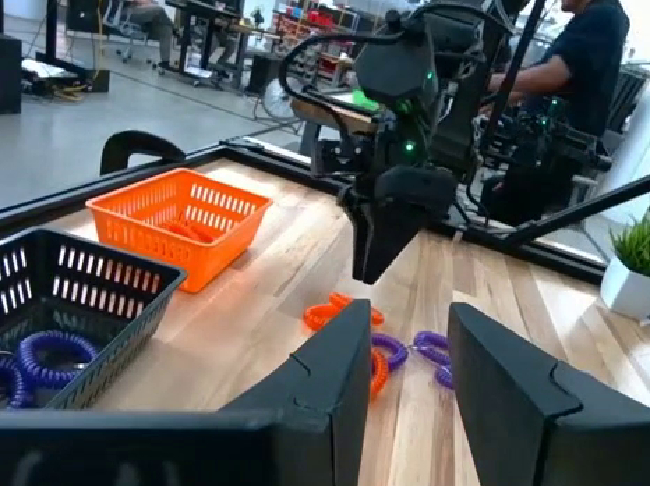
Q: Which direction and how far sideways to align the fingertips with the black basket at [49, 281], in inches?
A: I'd say 10.0 in to the left.
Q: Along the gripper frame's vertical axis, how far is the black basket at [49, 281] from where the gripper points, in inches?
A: The gripper should go 3.2 in down.
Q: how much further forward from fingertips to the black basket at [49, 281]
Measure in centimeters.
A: Estimated 20.6 cm.
